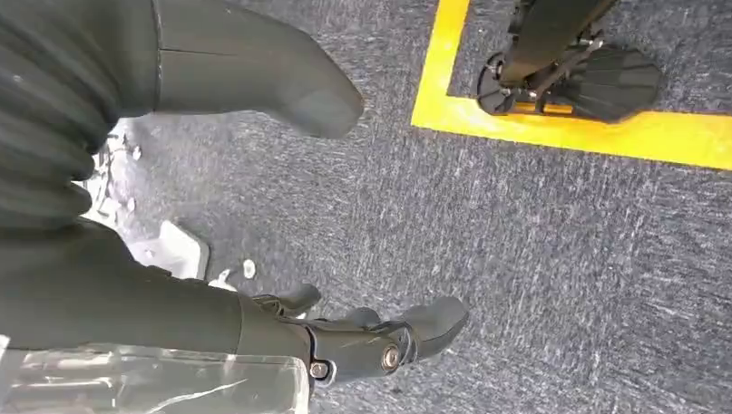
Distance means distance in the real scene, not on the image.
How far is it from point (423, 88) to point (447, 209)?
23.6cm

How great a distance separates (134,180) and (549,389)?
1624 mm

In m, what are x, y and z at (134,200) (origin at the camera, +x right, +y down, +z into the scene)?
(-0.938, -0.026, 1.571)

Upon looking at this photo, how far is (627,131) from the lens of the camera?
52.9 cm

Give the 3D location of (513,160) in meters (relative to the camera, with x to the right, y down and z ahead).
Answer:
(0.233, -0.073, 0.621)

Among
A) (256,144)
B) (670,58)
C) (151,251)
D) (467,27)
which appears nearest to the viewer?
(670,58)

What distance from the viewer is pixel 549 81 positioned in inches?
21.24

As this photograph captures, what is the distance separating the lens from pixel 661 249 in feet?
1.63

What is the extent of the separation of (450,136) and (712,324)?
1.440 feet

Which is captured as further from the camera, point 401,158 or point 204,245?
point 204,245

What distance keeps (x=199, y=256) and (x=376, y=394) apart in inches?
27.53

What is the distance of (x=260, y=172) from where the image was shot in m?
1.05

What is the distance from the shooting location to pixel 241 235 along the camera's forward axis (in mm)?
1080

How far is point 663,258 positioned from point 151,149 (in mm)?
1588

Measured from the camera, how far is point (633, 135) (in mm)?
523

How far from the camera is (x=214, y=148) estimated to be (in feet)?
3.96

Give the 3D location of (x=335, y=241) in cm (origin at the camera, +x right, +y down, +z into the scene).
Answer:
(-6.7, 7.5, 85.6)

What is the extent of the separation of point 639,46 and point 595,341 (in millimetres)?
403

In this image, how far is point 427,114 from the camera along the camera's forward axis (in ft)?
2.40

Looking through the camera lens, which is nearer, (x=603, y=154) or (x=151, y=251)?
(x=603, y=154)

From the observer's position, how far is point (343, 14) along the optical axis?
0.89 m

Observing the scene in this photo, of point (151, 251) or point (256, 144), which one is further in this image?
point (151, 251)

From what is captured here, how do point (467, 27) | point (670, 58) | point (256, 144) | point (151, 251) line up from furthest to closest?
point (151, 251), point (256, 144), point (467, 27), point (670, 58)
